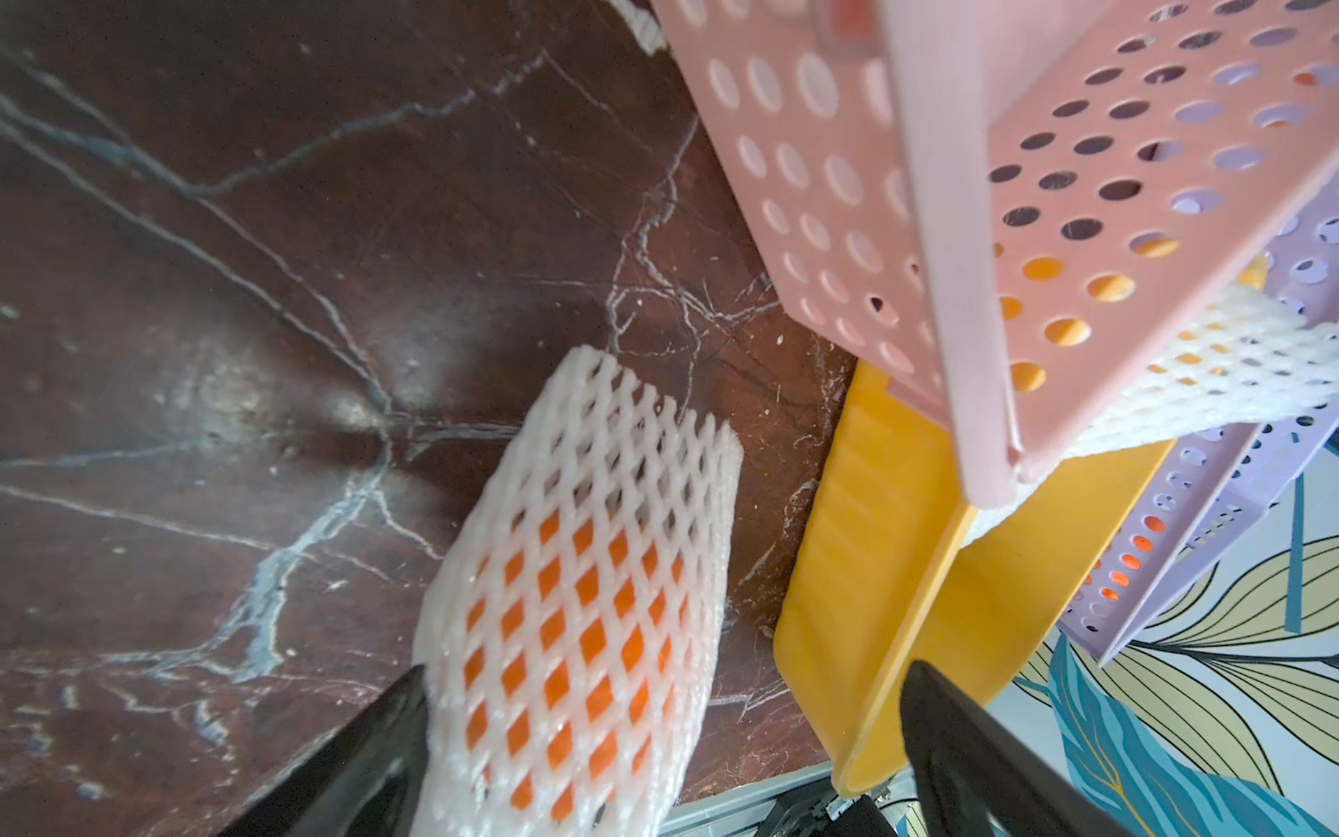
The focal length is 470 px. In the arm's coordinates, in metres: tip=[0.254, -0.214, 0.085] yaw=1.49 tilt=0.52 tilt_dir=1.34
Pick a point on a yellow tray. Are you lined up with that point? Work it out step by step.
Yellow tray: pixel (886, 605)
Spot straight below the gripper: (659, 666)
Gap right in the image ≈ 0.093 m
Gap up in the image ≈ -0.048 m, ignoring height (the point only appears above the landing spot because of the viewpoint)
Image right, in the arm's axes = (cos(yaw), sin(yaw)) = (cos(1.49), sin(1.49)) = (0.081, 0.997)
Image up, in the arm's axes = (-sin(yaw), cos(yaw)) = (-0.997, 0.081)
Move = gap right · image right + gap up · image up = 0.093 · (0.081, 0.997) + (-0.048) · (-0.997, 0.081) = (0.055, 0.089) m
Target = tip + move = (0.254, -0.214) + (0.055, 0.089) = (0.309, -0.125) m
Distance to move = √(0.055² + 0.089²) = 0.105 m
Lined up (within 0.02 m)? 0.105 ≥ 0.02, so no
